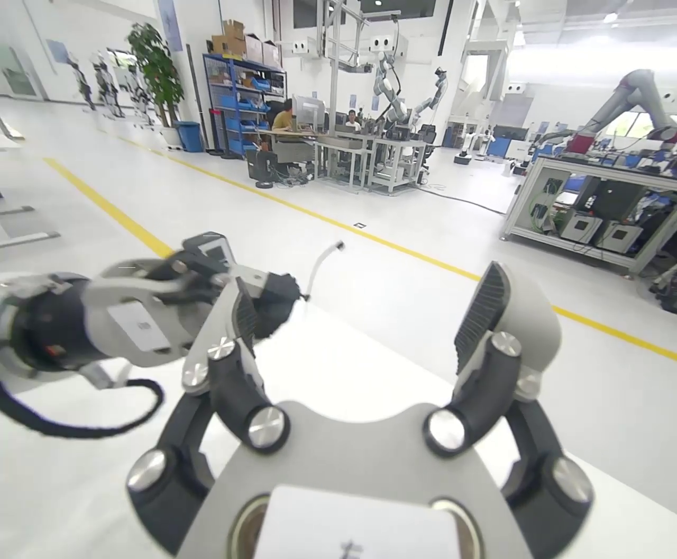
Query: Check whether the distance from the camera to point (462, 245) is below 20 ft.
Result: Yep
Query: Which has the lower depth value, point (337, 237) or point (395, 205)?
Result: point (337, 237)
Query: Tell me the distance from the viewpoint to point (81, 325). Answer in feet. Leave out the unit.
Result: 0.5
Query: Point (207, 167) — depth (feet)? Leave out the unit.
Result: 13.4
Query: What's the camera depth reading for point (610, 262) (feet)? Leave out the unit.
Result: 8.3
